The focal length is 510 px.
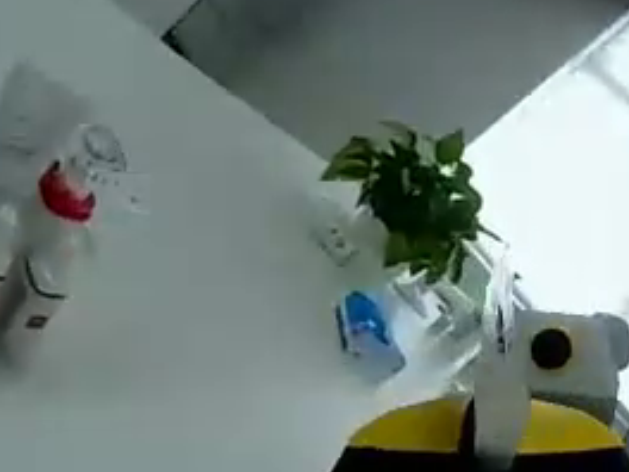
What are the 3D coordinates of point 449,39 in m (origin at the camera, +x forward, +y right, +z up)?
(2.466, 0.685, 1.045)

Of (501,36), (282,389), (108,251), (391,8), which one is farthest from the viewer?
(391,8)

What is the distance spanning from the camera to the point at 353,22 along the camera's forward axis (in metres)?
2.726

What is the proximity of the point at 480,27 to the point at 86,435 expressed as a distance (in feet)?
8.710

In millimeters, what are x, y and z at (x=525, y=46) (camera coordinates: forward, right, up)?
(2298, 1058, 979)

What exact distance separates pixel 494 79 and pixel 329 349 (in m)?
2.234

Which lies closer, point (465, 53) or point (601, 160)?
point (601, 160)

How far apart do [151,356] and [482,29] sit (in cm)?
256.1

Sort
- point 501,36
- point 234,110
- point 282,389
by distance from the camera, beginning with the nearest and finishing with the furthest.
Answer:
point 282,389
point 234,110
point 501,36

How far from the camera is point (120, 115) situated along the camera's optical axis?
0.470 m

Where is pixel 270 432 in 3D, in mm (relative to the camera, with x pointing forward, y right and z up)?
(374, -42, -151)

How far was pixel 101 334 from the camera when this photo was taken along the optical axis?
1.036 ft

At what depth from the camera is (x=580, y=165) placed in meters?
2.150

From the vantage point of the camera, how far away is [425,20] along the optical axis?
8.335 feet

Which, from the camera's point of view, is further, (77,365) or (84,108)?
(84,108)

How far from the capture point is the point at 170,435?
1.009ft

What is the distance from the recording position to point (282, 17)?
115.40 inches

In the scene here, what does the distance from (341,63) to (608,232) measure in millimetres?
1695

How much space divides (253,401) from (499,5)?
260.9 cm

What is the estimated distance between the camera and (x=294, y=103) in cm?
282.1

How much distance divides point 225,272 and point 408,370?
0.265 metres

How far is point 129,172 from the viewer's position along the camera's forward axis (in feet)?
1.435

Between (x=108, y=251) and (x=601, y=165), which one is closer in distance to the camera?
(x=108, y=251)
